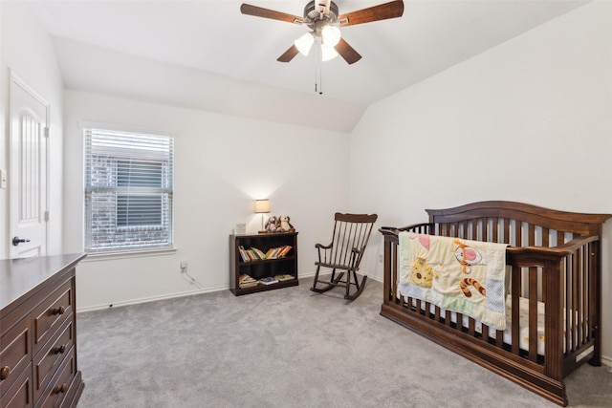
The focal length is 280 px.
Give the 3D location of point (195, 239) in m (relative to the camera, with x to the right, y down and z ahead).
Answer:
(-1.40, 0.45, 3.48)

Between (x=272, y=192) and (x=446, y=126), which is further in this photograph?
(x=272, y=192)

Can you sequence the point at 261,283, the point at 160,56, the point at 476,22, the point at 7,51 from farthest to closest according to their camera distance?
the point at 261,283, the point at 160,56, the point at 476,22, the point at 7,51

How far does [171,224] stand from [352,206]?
2715 millimetres

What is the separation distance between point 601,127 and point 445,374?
2.10 metres

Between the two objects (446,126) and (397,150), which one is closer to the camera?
(446,126)

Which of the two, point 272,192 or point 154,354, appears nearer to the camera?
point 154,354

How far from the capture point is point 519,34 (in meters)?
2.43

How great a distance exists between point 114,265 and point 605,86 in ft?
15.4

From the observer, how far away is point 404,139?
3.61 m

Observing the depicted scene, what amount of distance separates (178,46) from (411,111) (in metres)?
2.72

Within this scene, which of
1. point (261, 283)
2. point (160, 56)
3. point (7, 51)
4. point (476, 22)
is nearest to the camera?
point (7, 51)

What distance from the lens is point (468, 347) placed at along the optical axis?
206 cm

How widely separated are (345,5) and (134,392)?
3017 mm

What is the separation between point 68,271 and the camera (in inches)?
54.3

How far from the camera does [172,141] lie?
3.39 metres

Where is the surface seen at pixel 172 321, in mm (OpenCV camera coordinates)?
(-1299, 1145, 2682)

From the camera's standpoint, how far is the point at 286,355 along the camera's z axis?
2088 mm

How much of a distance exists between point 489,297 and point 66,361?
102 inches

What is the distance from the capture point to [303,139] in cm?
426

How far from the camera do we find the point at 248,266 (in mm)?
3715

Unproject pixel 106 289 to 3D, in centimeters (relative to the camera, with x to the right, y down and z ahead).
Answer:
(-219, 94, 303)

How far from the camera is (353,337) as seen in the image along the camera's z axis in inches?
92.9
